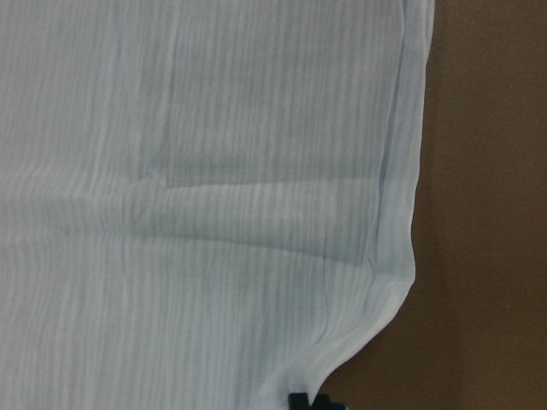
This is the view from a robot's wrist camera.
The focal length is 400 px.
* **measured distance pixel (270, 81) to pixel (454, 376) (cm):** 16.9
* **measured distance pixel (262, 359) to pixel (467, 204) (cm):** 12.4
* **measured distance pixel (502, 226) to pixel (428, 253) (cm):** 3.6
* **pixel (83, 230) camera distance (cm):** 21.1
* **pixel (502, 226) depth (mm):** 186
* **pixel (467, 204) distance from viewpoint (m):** 0.188
